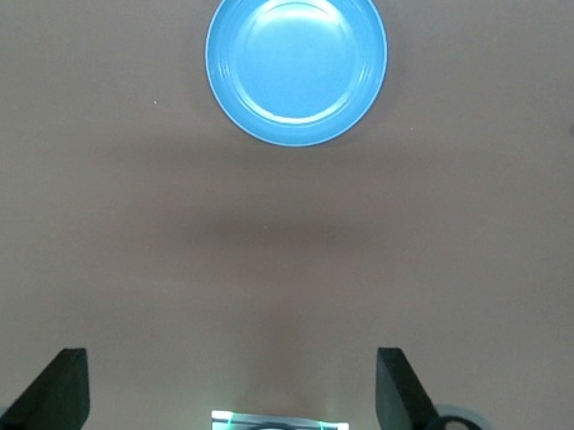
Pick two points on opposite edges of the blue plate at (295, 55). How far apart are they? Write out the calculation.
True span ≈ 19.6 cm
Edge pixels: (206, 54), (386, 54)
Span in pixels = 386 - 206 = 180 px
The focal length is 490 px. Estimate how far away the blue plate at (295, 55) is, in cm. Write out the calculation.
Distance = focal length · true span / span in pixels = 490 · 19.6 / 180 = 53.4 cm
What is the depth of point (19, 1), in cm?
55.1
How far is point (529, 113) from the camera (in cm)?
56.1
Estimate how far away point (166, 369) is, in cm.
67.4
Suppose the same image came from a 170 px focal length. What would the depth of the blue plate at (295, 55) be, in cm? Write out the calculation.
Distance = focal length · true span / span in pixels = 170 · 19.6 / 180 = 18.5 cm
